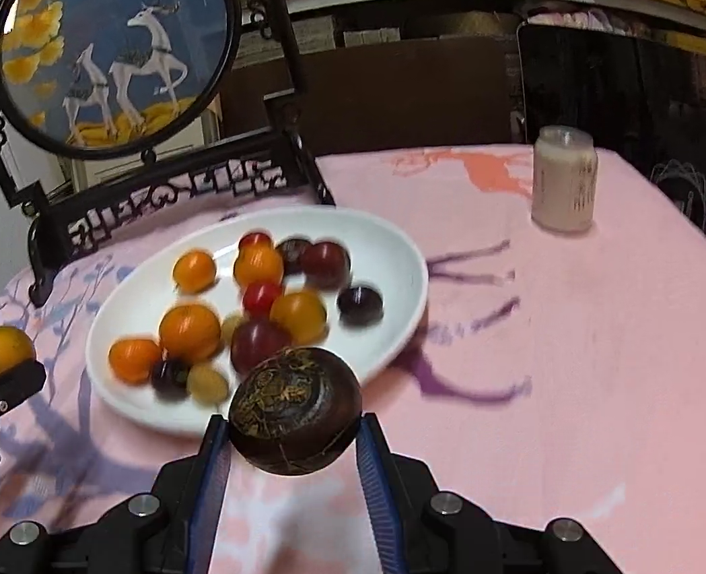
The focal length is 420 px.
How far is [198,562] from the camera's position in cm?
6.3

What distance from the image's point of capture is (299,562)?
16.0 centimetres

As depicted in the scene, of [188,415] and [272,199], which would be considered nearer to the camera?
[188,415]

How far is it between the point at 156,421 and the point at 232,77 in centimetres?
116.4

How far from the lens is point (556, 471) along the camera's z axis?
0.18 m

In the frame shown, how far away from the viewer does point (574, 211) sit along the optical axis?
0.34m

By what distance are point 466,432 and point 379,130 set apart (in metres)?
1.04

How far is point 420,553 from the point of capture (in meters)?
0.06

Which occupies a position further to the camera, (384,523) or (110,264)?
(110,264)

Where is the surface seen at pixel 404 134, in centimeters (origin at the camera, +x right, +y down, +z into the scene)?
(15.1, -42.5, 110.0)

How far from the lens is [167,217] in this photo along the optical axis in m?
0.52

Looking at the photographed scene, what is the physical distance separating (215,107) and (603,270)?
1.12 metres

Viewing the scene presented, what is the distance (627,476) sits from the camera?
0.16 meters

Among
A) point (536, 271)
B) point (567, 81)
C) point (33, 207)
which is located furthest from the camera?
point (567, 81)

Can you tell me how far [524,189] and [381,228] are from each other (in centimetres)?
21.5

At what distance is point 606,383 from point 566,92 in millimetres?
944

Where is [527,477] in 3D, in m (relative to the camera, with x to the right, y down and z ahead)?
(0.091, 0.092, 0.179)

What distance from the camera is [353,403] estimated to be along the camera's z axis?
115 mm

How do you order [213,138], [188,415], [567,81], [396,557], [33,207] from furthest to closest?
[213,138]
[567,81]
[33,207]
[188,415]
[396,557]

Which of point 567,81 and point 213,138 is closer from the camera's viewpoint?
point 567,81

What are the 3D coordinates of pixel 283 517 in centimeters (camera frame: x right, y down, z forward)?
(-3.2, 11.4, 18.1)

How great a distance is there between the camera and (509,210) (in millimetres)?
409

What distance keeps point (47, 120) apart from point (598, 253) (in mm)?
596
